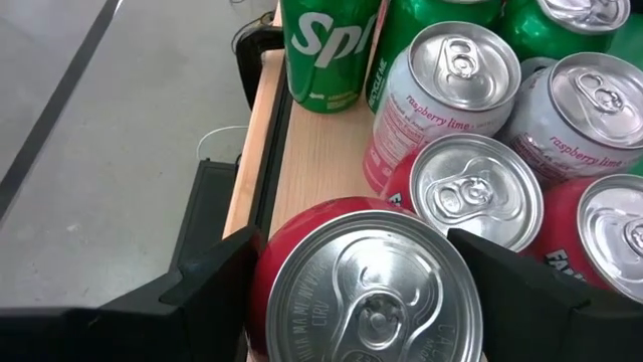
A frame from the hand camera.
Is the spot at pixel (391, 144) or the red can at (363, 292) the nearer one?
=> red can at (363, 292)
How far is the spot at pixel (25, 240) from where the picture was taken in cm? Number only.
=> 109.1
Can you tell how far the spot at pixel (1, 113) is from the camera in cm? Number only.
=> 127.5
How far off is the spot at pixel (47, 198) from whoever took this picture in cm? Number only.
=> 115.0
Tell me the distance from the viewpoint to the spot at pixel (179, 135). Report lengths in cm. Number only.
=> 125.4
